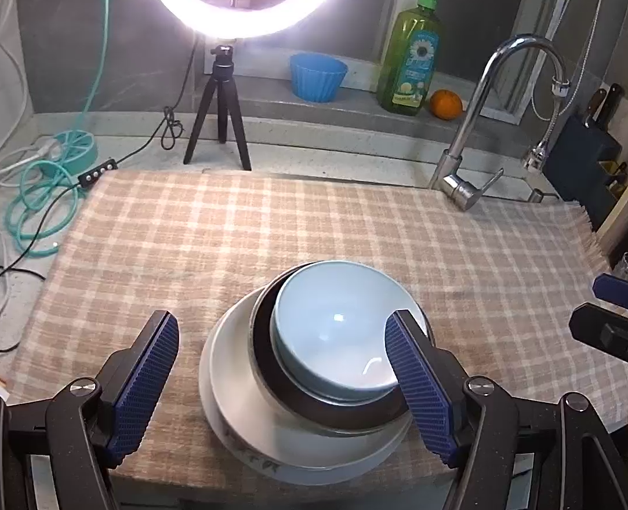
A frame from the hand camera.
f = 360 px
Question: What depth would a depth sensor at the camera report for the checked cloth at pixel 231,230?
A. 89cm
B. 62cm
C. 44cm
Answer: C

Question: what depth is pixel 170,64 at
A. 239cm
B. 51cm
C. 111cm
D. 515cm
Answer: B

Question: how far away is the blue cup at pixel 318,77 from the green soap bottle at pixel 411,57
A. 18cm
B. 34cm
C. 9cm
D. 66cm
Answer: A

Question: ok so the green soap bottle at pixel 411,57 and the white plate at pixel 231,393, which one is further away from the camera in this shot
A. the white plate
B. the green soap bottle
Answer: B

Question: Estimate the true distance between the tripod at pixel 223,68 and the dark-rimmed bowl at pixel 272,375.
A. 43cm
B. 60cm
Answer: A

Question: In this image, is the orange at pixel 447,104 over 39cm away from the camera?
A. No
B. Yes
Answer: B

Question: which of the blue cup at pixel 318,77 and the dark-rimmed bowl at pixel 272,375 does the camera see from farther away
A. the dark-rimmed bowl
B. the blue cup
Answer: B

